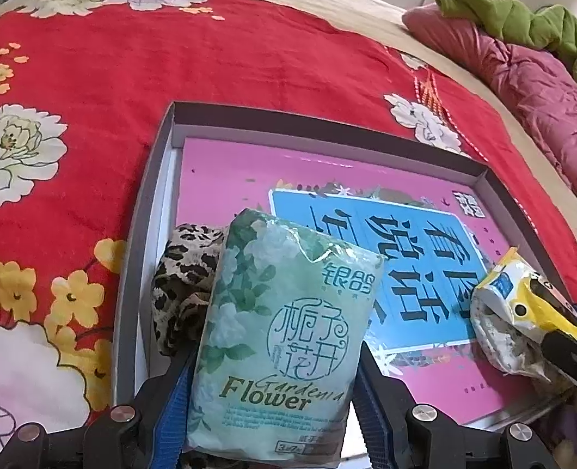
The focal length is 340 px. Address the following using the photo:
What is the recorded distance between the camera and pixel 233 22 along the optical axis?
378 millimetres

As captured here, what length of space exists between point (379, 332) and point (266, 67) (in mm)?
287

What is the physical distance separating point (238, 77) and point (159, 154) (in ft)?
0.534

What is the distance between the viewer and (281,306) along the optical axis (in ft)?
0.303

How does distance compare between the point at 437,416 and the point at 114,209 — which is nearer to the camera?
the point at 437,416

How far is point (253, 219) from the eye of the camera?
0.095 meters

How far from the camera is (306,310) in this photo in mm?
94

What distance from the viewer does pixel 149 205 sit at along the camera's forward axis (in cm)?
15.6

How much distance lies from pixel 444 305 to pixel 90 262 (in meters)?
0.204

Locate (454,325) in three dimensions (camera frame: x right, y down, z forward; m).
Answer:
(0.104, 0.055, 0.185)

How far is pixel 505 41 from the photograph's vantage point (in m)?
0.726

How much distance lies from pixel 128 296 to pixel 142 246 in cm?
3.0

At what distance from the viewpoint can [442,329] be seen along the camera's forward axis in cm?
18.1

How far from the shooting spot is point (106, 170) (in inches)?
7.07

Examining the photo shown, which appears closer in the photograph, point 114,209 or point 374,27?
point 114,209

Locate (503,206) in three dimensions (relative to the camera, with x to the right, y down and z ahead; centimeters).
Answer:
(21.0, -3.2, 28.1)

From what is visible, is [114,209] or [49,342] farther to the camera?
[114,209]
